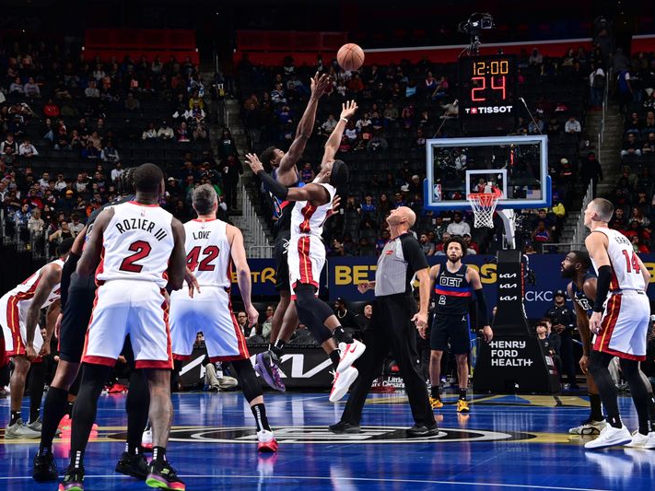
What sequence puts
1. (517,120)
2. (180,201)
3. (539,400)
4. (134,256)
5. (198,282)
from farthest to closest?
(180,201) > (517,120) > (539,400) > (198,282) > (134,256)

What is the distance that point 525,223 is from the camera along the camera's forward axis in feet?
78.5

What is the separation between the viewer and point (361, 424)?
11.2 m

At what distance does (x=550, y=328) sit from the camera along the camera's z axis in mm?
18024

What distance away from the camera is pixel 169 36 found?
37.7 metres

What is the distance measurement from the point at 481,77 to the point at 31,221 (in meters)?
10.6

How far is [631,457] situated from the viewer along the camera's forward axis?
8.35 m

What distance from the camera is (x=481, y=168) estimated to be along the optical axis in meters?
19.0

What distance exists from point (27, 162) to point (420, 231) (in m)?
11.0

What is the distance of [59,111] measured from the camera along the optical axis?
30.0 meters

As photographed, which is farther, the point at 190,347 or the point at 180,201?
the point at 180,201

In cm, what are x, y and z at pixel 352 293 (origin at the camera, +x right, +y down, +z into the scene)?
(54, 104, 2171)

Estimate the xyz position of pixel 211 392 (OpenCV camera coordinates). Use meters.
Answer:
(-2.07, 2.63, 17.72)

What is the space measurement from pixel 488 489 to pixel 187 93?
2692cm

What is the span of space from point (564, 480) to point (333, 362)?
3.34m

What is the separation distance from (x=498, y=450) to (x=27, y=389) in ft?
39.8

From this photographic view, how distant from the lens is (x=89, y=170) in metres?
27.5

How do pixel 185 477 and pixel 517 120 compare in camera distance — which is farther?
pixel 517 120

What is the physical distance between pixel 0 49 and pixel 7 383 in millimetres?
16587

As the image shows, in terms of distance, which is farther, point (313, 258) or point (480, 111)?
point (480, 111)

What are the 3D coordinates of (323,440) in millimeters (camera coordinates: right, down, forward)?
(-36, 1875, 9555)

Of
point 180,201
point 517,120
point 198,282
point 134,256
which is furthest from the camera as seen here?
point 180,201

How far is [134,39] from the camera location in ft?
123
